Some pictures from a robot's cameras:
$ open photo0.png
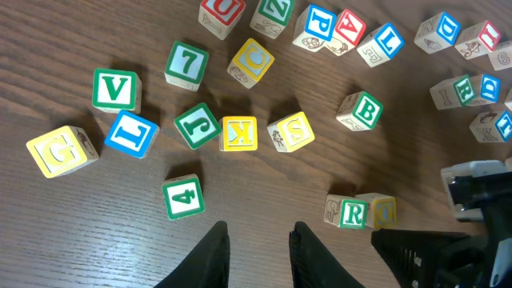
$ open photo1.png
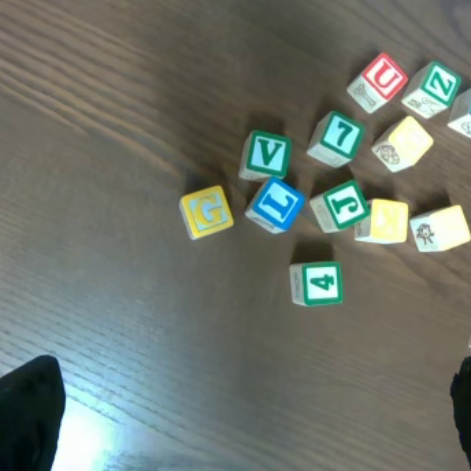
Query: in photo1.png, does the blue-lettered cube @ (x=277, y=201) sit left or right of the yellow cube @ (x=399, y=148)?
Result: Left
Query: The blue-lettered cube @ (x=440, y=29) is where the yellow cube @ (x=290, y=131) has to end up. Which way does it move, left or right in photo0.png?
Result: Right
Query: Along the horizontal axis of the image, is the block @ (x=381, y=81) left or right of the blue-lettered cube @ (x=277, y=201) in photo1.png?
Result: Right
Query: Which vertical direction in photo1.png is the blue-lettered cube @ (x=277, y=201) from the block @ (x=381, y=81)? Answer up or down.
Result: Down
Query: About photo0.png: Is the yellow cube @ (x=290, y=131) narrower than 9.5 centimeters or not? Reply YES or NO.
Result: YES
